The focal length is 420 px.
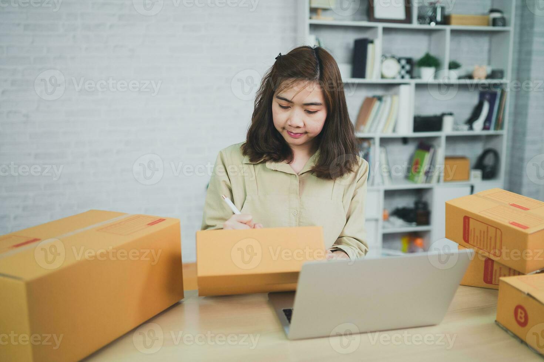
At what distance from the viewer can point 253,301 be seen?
1.17 meters

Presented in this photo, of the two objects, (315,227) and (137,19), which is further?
(137,19)

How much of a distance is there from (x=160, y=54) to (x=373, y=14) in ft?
5.13

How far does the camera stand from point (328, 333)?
3.23 ft

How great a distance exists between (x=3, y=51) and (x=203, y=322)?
2.68 metres

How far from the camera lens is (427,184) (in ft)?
10.8

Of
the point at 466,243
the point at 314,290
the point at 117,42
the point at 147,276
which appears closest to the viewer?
the point at 314,290

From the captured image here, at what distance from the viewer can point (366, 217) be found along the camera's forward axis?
10.6 feet

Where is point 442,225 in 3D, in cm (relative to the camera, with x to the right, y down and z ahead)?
(137, 36, 338)

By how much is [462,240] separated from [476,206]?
11cm

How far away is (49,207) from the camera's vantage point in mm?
3021

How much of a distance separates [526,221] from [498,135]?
2.61 metres

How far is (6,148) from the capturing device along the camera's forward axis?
9.56 ft

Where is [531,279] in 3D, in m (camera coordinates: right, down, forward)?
(0.64, 0.24, 1.03)

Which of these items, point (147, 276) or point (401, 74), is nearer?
point (147, 276)

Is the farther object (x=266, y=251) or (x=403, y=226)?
(x=403, y=226)

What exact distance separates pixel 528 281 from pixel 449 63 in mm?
2682

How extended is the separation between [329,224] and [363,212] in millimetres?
148

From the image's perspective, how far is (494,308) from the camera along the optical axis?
44.8 inches

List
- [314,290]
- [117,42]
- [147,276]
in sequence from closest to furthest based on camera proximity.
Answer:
[314,290] → [147,276] → [117,42]

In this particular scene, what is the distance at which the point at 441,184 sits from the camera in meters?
3.31

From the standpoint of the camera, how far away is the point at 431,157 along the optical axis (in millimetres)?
3322

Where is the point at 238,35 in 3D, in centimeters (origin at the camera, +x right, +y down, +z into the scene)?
(-25, -108, 312)
